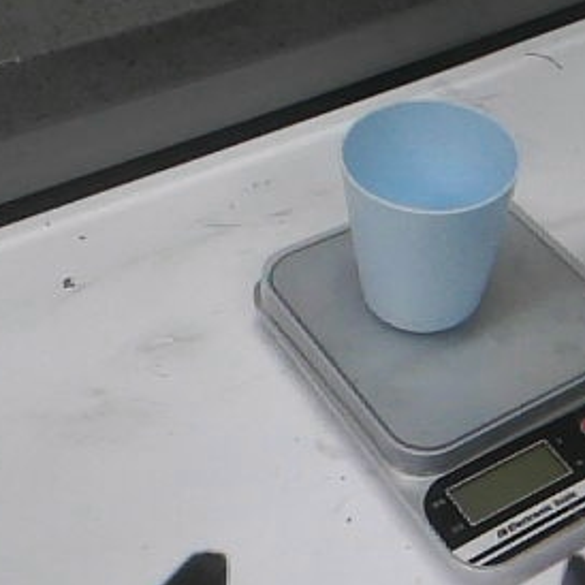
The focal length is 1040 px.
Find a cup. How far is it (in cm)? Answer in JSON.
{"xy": [428, 167], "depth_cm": 46.4}
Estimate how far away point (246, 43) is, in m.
0.585
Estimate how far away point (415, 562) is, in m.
0.442
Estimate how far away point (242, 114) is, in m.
0.626
